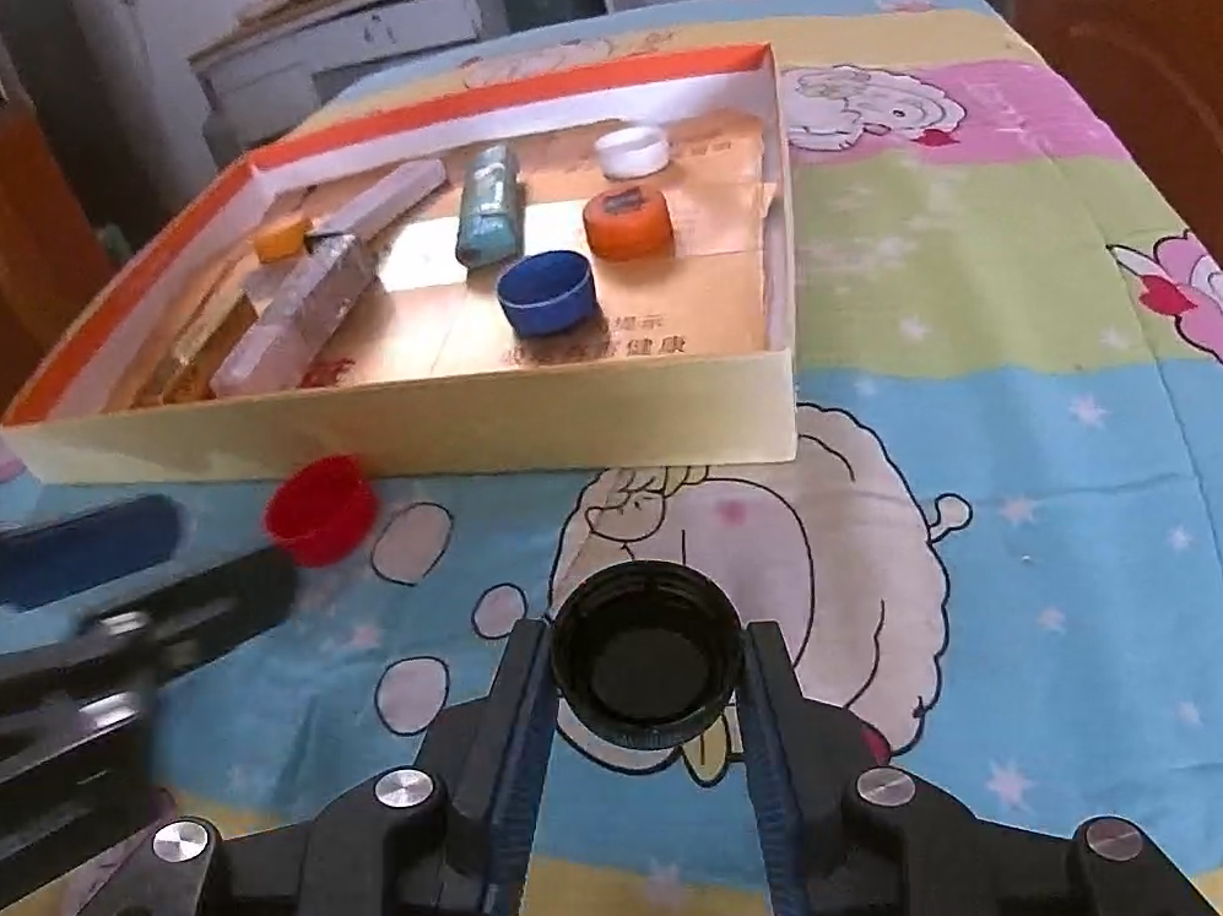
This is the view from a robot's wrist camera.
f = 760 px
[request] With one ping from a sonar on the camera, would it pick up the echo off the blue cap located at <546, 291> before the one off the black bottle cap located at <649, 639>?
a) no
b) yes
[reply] a
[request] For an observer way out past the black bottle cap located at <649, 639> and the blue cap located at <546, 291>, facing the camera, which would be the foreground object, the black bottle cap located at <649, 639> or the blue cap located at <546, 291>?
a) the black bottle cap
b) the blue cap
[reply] b
